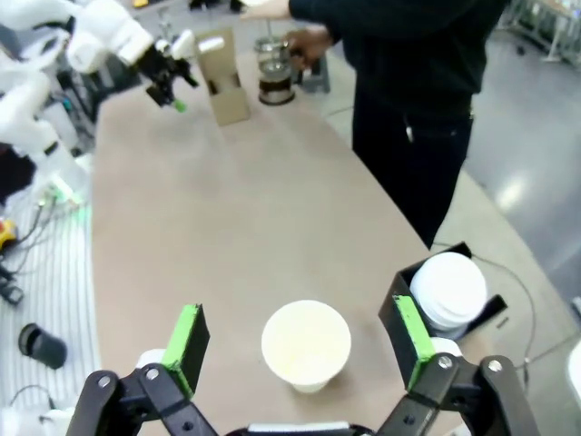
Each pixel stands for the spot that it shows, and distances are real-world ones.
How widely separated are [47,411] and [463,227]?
1900 millimetres

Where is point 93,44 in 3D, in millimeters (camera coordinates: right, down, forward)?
(-410, -376, 525)

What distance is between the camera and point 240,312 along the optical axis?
51.8 centimetres

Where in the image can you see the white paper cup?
[306, 344]

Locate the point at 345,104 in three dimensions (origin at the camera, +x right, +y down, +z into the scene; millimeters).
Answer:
(401, -889, 2293)

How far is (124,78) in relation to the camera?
2.170 m

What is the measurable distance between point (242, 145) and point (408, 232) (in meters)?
0.420

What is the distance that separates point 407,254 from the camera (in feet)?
1.830

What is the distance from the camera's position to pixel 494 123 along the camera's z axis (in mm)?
2232

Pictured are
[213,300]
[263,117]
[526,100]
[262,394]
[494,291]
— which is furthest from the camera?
[526,100]

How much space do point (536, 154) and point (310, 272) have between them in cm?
243.6

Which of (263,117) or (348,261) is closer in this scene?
(348,261)

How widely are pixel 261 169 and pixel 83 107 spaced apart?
202.7 centimetres

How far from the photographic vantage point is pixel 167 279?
1.839ft

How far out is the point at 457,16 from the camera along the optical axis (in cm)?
41.1

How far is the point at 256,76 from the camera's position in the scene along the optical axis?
943 millimetres

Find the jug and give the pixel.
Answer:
(274, 78)

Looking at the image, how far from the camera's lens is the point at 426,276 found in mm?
363
